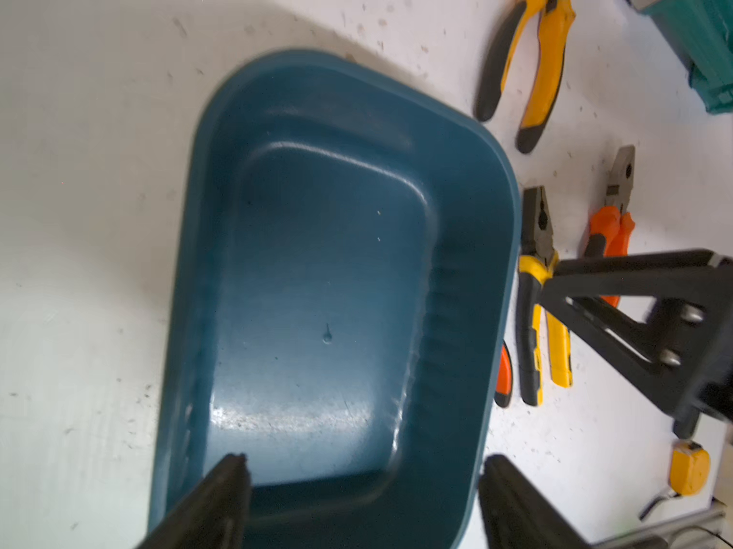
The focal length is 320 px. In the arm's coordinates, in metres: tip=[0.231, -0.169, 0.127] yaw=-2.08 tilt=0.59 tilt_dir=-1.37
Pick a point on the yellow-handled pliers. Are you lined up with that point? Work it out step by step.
Yellow-handled pliers: at (555, 25)
Spot straight below the gripper: (281, 359)
Error right in the image ~ 0.208 m
Error up in the image ~ 0.220 m
Image right, in the arm's axes = (cos(yaw), sin(yaw)) = (cos(-2.08), sin(-2.08)) = (-0.487, -0.873)
Image up, in the arm's axes = (-sin(yaw), cos(yaw)) = (0.873, -0.487)
Move = error right * image right + error up * image up = 0.208 * (-0.487, -0.873) + 0.220 * (0.873, -0.487) = (0.091, -0.289) m
Goal = tip + move = (0.231, -0.169) + (0.091, -0.289) = (0.322, -0.458) m
Distance to move = sqrt(0.091**2 + (-0.289)**2) = 0.303 m
Lined up (within 0.02 m)? 0.303 >= 0.02, so no
